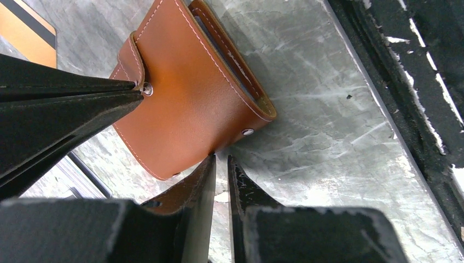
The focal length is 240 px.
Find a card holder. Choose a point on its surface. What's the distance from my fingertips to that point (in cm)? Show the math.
Where the fingertips would meet: at (221, 160), depth ≈ 14.9 cm
Card holder: at (207, 106), depth ≈ 12.3 cm
Ahead = object depth − fingertip depth = 12.3 − 14.9 = -2.6 cm
Right of the fingertips ≈ -0.6 cm
Down from the fingertips ≈ -3.1 cm
Distance = √(ahead² + right² + down²) = √((-2.6)² + (-0.6)² + (-3.1)²) = 4.1 cm
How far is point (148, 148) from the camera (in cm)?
16.0
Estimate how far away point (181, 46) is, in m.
0.116
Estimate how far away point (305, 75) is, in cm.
10.9
